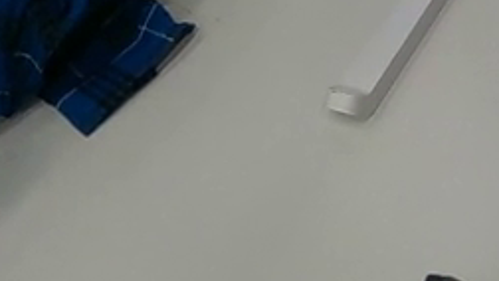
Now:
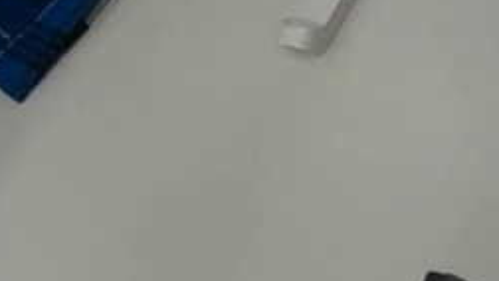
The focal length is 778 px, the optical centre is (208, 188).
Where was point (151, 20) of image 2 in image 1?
[206, 84]
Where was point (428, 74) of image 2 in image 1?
[465, 143]
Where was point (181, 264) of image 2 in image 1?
out of view
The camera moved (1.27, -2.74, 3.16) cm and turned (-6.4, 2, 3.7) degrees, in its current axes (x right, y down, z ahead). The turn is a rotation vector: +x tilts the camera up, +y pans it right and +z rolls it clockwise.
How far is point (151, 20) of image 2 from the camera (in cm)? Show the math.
Same point in image 1: (206, 84)
Lens distortion: small
Without the rotation = (206, 84) rotated by (6.4, -2, -3.7) degrees = (169, -5)
Parallax in y = -5 - 20 = -25 px
Pixels from centre = -5 - 188 = -193 px
Depth = (focal length * move down - pixels from centre * move ahead) / parallax = (778 * (-2.74) - (-193) * 3.16) / (-25) = (-2131.72 - (-609.88)) / (-25) = -1521.84 / (-25) = 60.9 cm
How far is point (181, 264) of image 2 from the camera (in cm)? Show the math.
Same point in image 1: out of view, so can't triangulate
Depth ~ 50.1 cm
